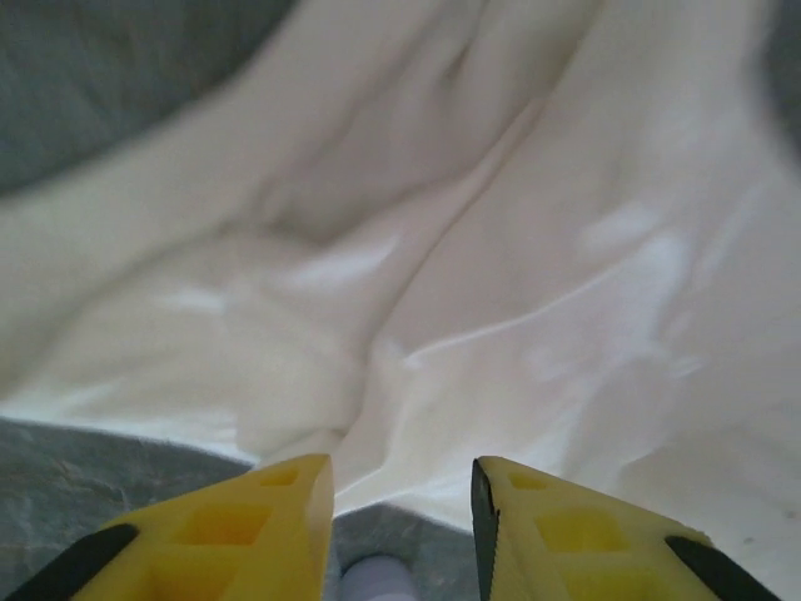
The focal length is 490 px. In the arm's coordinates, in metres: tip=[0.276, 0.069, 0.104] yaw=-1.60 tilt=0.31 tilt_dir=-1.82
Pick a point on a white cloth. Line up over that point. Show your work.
White cloth: at (459, 231)
Where the gripper would land: (321, 274)
Gap right in the picture ≈ 0.051 m
Gap up in the picture ≈ 0.010 m
Picture right, in the arm's axes = (cos(yaw), sin(yaw)) = (cos(-1.60), sin(-1.60)) = (-0.029, -1.000)
Picture up, in the arm's axes = (-sin(yaw), cos(yaw)) = (1.000, -0.029)
Move = gap right × picture right + gap up × picture up = 0.051 × (-0.029, -1.000) + 0.010 × (1.000, -0.029) = (0.009, -0.051) m
New position = tip + move = (0.276, 0.069) + (0.009, -0.051) = (0.285, 0.018) m
Length of the move = √(0.009² + (-0.051)²) = 0.052 m
Lined up already (within 0.02 m)? 0.052 ≥ 0.02, so no
